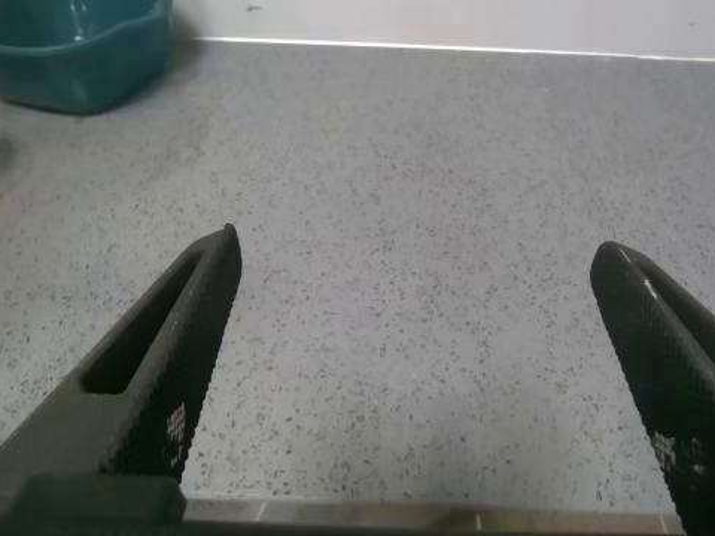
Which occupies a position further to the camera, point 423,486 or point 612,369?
point 612,369

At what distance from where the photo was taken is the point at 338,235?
372mm

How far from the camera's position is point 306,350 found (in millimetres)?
300

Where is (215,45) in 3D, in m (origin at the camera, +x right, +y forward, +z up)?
(-0.180, 0.621, 0.283)

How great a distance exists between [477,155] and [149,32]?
342mm

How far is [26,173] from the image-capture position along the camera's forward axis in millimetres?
431

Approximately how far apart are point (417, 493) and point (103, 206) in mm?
329

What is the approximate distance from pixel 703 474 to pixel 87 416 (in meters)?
0.097

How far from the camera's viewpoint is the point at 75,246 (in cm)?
36.6

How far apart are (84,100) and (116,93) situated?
0.031m

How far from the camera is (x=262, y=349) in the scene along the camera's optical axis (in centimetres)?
30.1

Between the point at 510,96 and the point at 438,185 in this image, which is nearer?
the point at 438,185

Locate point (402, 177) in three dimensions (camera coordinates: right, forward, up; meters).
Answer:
(0.041, 0.425, 0.079)

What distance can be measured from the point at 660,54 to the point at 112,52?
634mm

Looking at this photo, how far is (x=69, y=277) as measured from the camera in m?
0.345

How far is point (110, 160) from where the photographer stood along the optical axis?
44.5 centimetres

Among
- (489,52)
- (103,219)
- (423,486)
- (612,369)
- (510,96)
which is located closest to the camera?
(423,486)

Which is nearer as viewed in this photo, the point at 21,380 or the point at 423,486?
the point at 423,486

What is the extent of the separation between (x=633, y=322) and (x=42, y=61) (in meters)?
0.504

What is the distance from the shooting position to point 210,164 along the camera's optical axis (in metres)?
0.440

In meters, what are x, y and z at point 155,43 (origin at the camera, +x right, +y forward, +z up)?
(-0.206, 0.503, 0.230)

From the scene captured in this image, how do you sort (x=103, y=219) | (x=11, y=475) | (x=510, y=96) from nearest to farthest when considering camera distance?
(x=11, y=475)
(x=103, y=219)
(x=510, y=96)

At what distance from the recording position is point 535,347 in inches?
11.80
